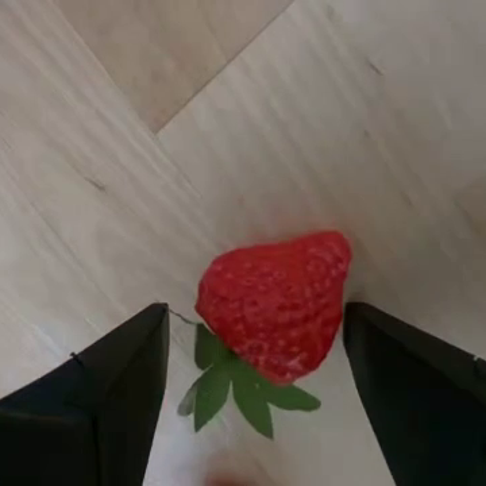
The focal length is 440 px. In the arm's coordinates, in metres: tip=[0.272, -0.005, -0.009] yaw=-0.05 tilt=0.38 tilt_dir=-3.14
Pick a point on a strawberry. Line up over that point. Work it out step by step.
Strawberry: at (273, 304)
Spot straight below the gripper: (256, 320)
Offset right in the image ≈ 0.007 m
Offset up in the image ≈ 0.015 m
Image right, in the arm's axes = (cos(yaw), sin(yaw)) = (cos(-0.05), sin(-0.05)) = (0.999, -0.050)
Image up, in the arm's axes = (-sin(yaw), cos(yaw)) = (0.050, 0.999)
Move = offset right * image right + offset up * image up = 0.007 * (0.999, -0.050) + 0.015 * (0.050, 0.999) = (0.008, 0.015) m
Goal = tip + move = (0.272, -0.005) + (0.008, 0.015) = (0.280, 0.010) m
Length of the move = sqrt(0.008^2 + 0.015^2) = 0.017 m
Already lined up (within 0.02 m)? 0.017 < 0.02, so yes
